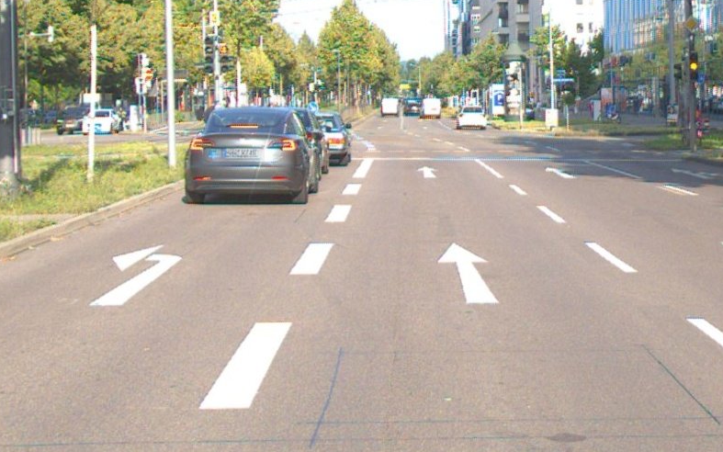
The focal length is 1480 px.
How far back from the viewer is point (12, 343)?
1044 cm

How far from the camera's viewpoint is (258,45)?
48389 mm

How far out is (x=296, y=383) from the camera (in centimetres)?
851

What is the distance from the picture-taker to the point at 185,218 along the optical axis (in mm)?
22385

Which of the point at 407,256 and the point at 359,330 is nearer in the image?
the point at 359,330

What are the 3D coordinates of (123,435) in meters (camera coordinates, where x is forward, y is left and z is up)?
(7.33, 1.12, -0.94)

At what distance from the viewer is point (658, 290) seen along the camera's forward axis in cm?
1275

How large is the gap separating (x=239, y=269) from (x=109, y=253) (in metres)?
2.50

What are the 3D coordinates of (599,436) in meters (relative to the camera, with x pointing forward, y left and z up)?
(7.01, -1.12, -0.95)

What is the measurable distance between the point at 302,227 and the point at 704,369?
11.8 metres

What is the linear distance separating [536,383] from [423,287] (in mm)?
4906

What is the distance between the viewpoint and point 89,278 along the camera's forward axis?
14314 mm

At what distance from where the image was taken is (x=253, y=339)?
33.6 ft

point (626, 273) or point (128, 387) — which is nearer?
point (128, 387)

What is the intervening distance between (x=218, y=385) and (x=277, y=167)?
45.7 ft

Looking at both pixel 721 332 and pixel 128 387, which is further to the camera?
pixel 721 332

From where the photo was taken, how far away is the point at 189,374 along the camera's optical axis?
29.0 feet

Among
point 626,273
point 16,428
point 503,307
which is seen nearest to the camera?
point 16,428

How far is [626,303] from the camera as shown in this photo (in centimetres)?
1190

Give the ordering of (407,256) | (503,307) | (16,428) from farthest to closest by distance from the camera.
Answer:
(407,256)
(503,307)
(16,428)

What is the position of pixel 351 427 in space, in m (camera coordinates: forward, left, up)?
(7.37, 0.04, -0.93)

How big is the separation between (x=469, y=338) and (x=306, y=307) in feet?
7.05

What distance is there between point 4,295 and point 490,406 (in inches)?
252
